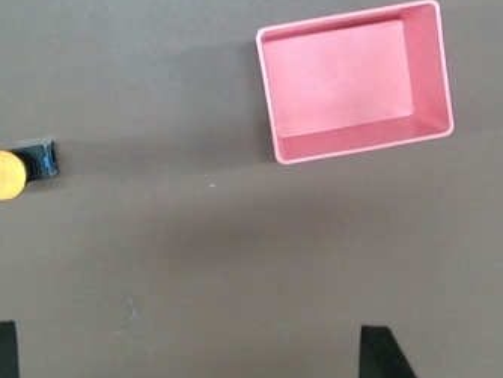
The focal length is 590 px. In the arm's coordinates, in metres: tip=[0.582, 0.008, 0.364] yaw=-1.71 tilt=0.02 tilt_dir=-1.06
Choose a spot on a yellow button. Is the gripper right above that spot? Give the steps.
Yellow button: pixel (3, 172)
Going straight down, the gripper lands at: (211, 152)
Error right in the picture ≈ -0.156 m
Error up in the picture ≈ -0.002 m
Picture right, in the arm's axes = (cos(yaw), sin(yaw)) = (cos(-1.71), sin(-1.71)) = (-0.139, -0.990)
Picture up, in the arm's axes = (-sin(yaw), cos(yaw)) = (0.990, -0.139)
Move = error right × picture right + error up × picture up = -0.156 × (-0.139, -0.990) + (-0.002) × (0.990, -0.139) = (0.020, 0.155) m
New position = tip + move = (0.582, 0.008) + (0.020, 0.155) = (0.602, 0.163) m
Length of the move = √(0.020² + 0.155²) = 0.156 m
Lined up (within 0.02 m)? 0.156 ≥ 0.02, so no
